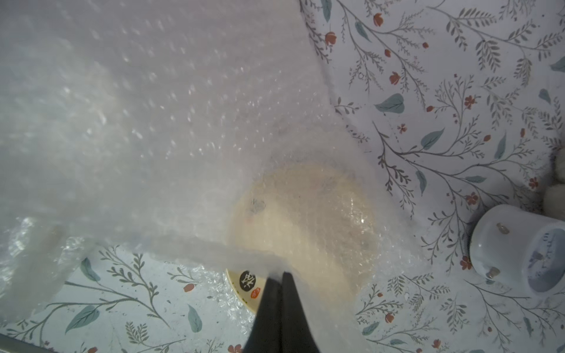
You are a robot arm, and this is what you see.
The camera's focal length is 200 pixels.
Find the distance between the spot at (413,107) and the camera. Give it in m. 0.215 m
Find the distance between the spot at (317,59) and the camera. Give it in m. 0.194 m
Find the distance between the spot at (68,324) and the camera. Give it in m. 0.188 m
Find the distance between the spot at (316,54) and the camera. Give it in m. 0.193 m
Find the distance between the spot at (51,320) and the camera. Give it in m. 0.185 m
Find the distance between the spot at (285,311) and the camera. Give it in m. 0.069 m
